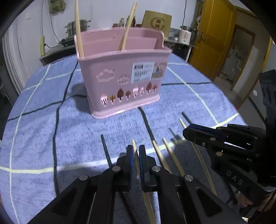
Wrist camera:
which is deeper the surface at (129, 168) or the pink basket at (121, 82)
The pink basket at (121, 82) is deeper.
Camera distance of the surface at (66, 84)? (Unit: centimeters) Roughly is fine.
Depth: 24 centimetres.
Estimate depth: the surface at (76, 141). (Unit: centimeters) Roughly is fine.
15 centimetres.
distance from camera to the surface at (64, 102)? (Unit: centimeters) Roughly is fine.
The depth is 19 centimetres.
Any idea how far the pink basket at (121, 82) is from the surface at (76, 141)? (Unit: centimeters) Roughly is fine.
They're about 11 centimetres apart.
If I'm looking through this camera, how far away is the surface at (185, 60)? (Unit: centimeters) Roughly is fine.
Approximately 113 centimetres.
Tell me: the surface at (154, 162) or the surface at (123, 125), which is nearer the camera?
I'd say the surface at (154, 162).
